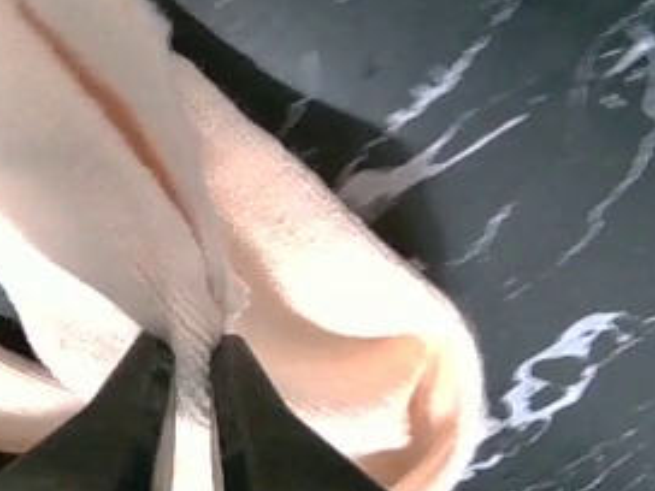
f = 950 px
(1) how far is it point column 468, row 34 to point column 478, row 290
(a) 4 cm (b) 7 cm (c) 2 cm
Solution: b
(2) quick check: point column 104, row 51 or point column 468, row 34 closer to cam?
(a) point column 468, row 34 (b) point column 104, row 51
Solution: b
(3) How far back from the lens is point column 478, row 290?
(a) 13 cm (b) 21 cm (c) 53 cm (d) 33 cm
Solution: b
